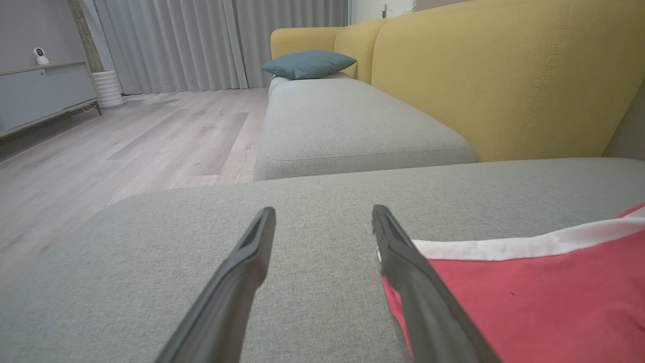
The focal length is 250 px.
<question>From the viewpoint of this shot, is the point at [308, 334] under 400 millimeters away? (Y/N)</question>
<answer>Y</answer>
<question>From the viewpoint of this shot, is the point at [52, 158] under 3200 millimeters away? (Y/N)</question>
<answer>Y</answer>
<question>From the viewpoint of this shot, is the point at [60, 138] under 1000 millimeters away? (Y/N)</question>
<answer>N</answer>
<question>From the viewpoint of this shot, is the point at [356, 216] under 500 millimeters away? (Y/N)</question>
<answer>Y</answer>
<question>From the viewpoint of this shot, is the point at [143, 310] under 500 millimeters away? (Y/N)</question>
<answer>Y</answer>
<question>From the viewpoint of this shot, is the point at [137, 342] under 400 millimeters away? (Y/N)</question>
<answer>Y</answer>
